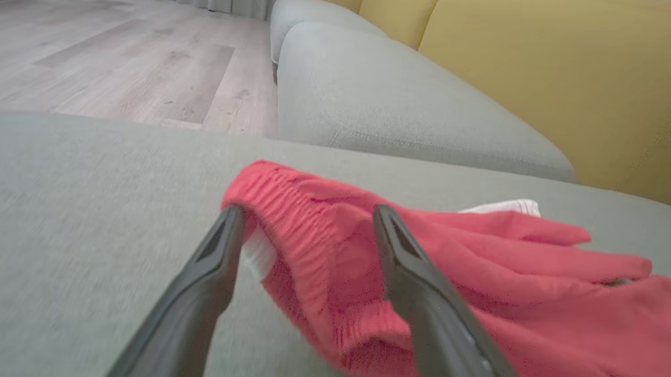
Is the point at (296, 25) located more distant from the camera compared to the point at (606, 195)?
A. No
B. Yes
B
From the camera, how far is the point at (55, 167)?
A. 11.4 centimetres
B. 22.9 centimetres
B
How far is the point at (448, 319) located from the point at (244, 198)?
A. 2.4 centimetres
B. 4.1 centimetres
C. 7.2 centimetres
C
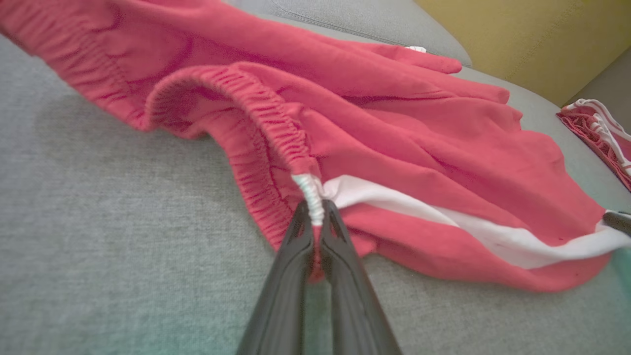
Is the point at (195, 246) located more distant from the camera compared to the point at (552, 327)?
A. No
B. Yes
A
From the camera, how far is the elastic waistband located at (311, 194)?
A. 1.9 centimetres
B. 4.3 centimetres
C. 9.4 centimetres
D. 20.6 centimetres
C
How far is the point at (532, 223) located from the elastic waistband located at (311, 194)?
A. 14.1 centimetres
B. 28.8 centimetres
A
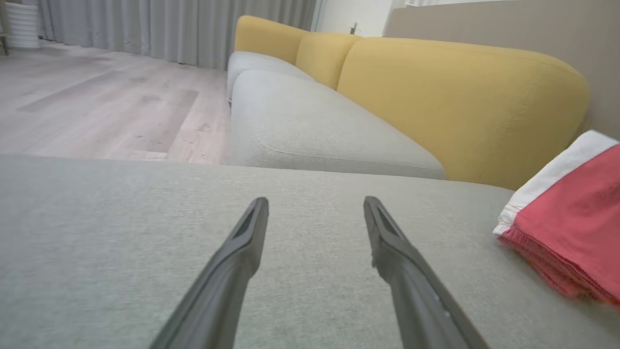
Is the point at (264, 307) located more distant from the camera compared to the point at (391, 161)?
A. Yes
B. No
B
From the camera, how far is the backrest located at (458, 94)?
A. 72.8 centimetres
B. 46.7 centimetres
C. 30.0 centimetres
A
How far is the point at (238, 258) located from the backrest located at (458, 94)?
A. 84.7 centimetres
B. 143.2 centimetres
A
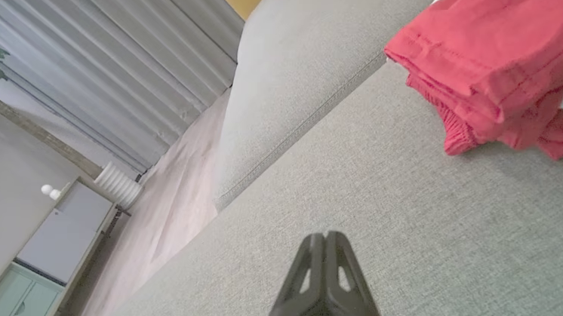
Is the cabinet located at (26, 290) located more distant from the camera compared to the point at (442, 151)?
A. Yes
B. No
A
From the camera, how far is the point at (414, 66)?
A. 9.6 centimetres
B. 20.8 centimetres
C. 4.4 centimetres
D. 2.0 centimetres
B
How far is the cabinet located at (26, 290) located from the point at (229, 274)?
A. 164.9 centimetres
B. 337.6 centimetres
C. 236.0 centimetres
C
